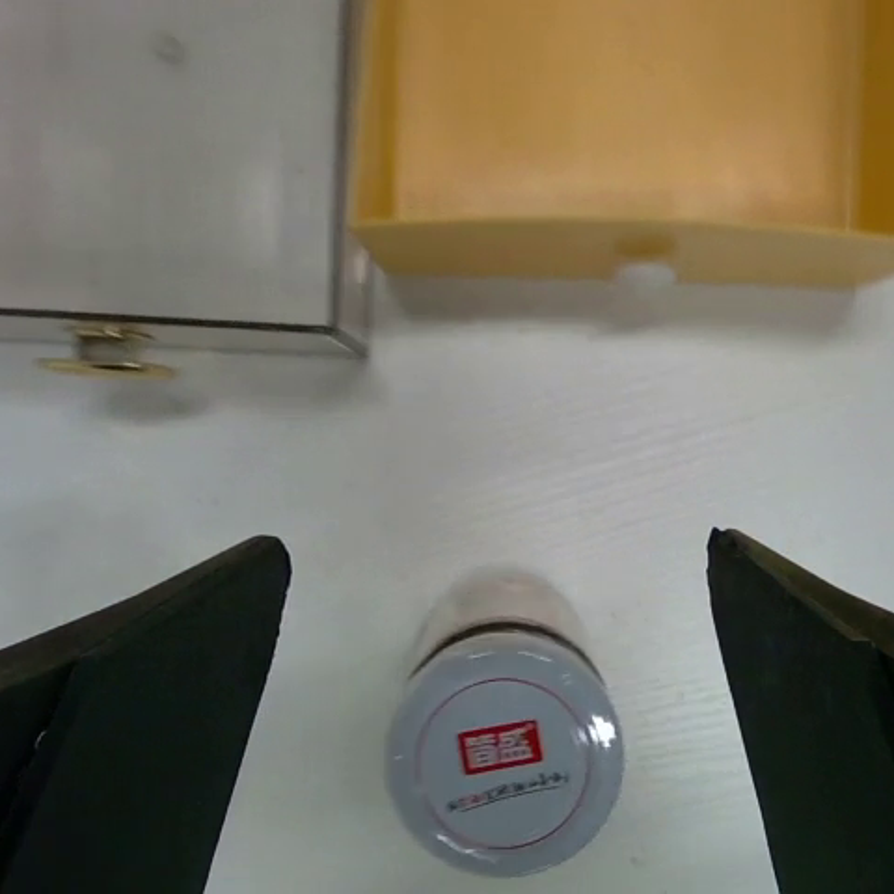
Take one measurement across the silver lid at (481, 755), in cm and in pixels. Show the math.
Real span: about 6.0 cm
Opposite edges: (388, 755), (623, 755)
Apparent span = 623 - 388 = 235 px
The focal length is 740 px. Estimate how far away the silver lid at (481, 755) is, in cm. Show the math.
Depth = focal length * real span / apparent span = 740 * 6.0 / 235 = 18.9 cm
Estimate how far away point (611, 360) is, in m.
0.284
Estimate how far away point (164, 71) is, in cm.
27.5
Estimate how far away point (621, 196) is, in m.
0.281
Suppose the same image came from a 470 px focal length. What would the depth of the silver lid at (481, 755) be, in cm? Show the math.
Depth = focal length * real span / apparent span = 470 * 6.0 / 235 = 12.0 cm
